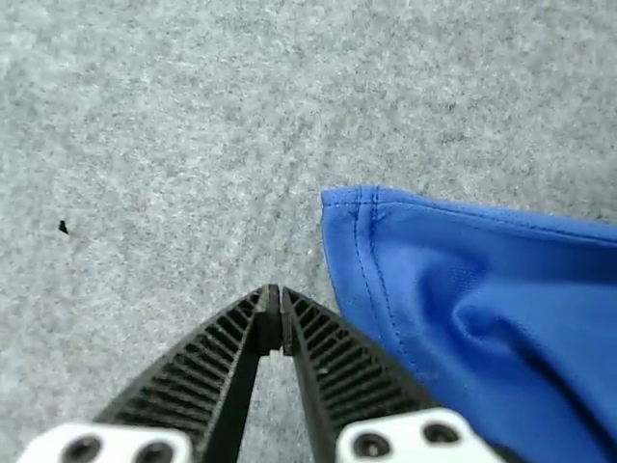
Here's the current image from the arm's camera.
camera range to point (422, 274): 14.1 centimeters
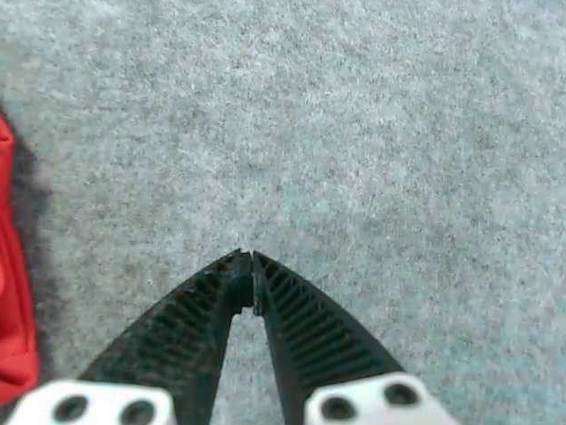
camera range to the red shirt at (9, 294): 14.1 centimeters
